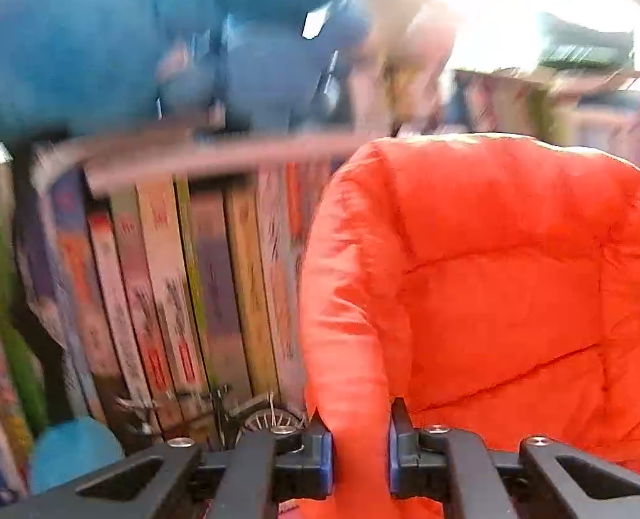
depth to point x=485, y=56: 40.8 cm
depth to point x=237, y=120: 30.3 cm
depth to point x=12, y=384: 23.6 cm
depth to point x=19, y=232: 23.6 cm
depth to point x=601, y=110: 42.6 cm
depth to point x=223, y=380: 32.4 cm
